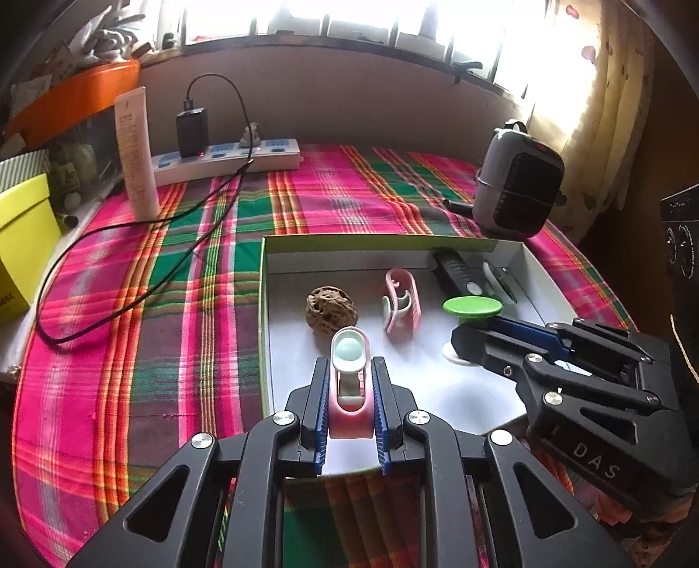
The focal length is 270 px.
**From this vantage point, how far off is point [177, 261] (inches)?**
8 inches, roughly.

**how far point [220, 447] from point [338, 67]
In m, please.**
~0.58 meters

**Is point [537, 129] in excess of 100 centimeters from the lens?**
no

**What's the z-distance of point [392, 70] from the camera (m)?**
Maybe 0.40 meters.

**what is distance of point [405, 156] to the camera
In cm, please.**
About 45 centimeters from the camera.

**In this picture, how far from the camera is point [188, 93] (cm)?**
It's 24 centimeters away.

